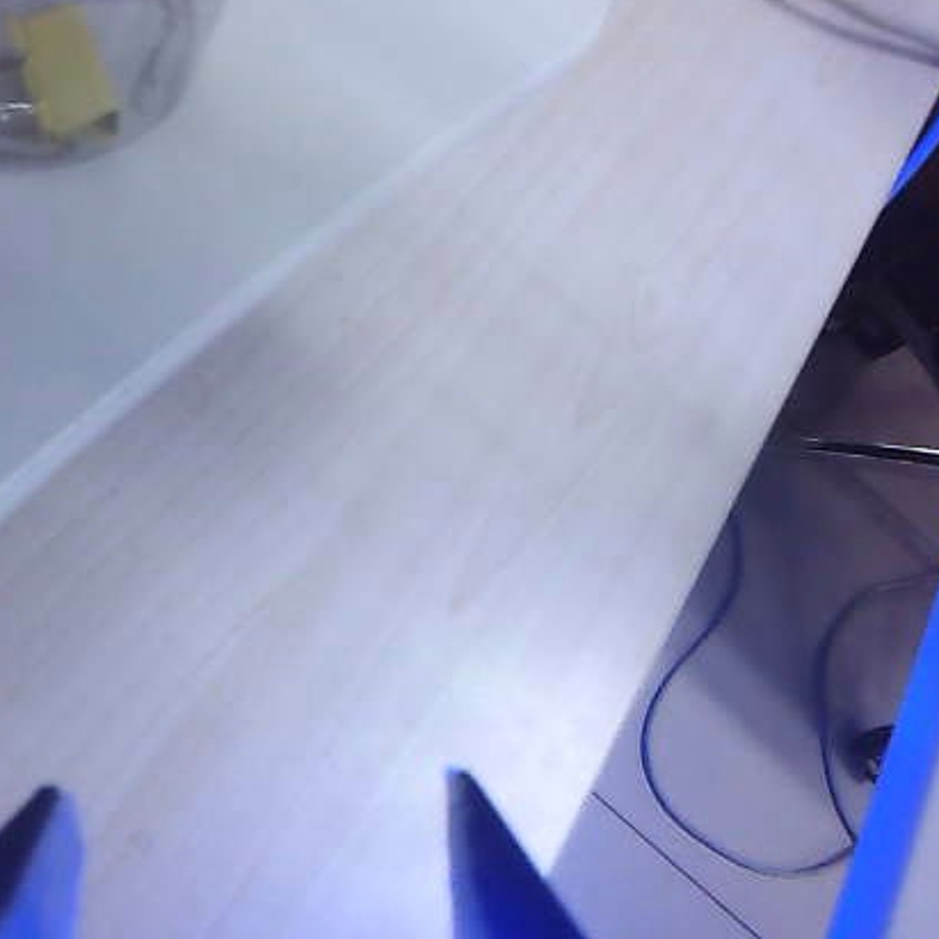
The gap from the gripper tips to the yellow clip at x=71, y=87 is around 17.2 centimetres.
